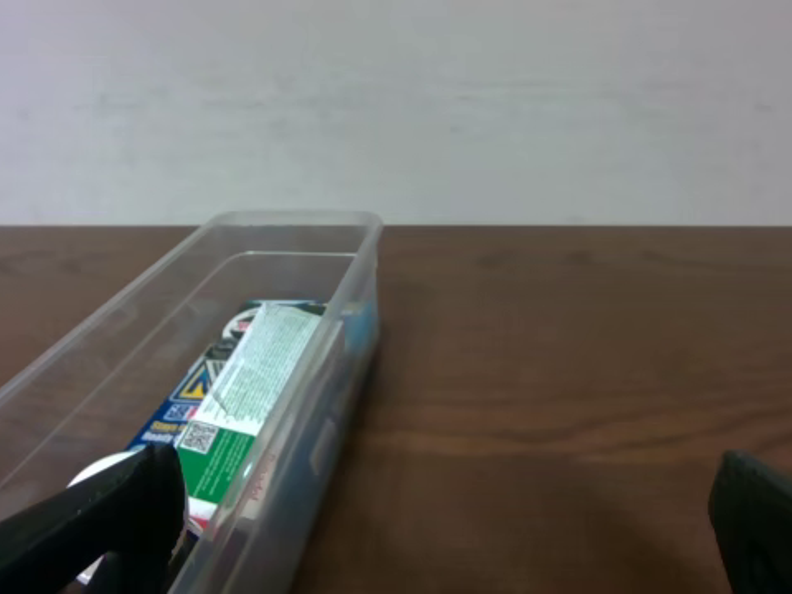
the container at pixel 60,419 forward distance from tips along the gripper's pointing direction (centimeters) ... 14
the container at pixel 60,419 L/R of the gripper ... left
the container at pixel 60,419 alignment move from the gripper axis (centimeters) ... left by 19, down by 10
